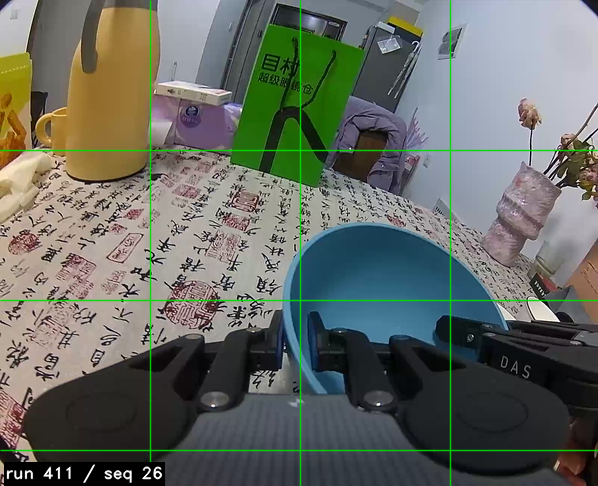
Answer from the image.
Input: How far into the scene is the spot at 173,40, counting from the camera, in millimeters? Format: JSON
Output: {"value_mm": 1940}
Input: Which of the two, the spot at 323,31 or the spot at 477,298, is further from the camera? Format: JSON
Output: {"value": "spot at 323,31"}
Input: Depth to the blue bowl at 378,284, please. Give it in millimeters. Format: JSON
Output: {"value_mm": 202}
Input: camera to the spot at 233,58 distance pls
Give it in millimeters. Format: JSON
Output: {"value_mm": 3023}
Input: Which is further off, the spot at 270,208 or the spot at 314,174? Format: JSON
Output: {"value": "spot at 314,174"}
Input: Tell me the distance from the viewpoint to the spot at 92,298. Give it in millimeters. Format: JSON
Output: {"value_mm": 188}
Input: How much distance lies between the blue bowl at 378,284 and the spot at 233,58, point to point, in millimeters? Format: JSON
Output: {"value_mm": 3917}
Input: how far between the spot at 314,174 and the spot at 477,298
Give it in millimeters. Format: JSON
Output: {"value_mm": 395}
